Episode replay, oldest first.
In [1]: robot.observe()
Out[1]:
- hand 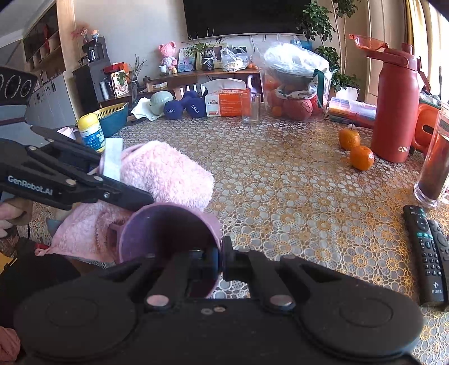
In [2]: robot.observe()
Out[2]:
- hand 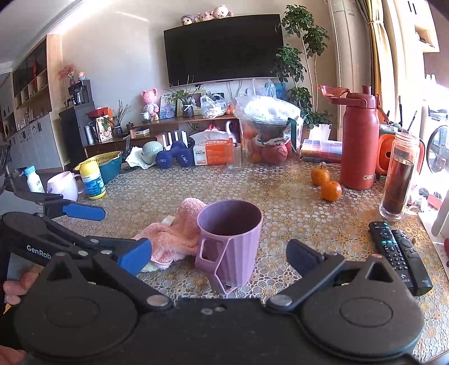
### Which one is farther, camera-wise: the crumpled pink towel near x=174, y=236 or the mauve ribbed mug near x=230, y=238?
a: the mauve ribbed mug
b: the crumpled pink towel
b: the crumpled pink towel

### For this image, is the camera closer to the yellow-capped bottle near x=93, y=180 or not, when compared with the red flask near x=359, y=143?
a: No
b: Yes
a: No

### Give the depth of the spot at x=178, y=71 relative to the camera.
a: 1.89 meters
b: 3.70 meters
a: 1.89 meters

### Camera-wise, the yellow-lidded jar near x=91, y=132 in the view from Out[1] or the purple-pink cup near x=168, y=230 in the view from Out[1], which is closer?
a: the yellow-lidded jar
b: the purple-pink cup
b: the purple-pink cup

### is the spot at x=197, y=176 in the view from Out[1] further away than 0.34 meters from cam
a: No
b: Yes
a: No

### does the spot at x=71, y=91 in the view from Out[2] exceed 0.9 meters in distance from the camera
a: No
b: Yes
b: Yes

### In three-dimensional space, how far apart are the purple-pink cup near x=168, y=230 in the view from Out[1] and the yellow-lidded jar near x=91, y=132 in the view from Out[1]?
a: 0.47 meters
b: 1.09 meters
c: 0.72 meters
a: 0.47 meters

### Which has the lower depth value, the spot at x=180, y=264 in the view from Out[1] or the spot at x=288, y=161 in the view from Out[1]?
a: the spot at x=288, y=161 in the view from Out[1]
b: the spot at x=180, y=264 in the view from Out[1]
b: the spot at x=180, y=264 in the view from Out[1]

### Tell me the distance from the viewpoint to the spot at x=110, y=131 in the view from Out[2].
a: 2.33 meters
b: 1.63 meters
a: 2.33 meters

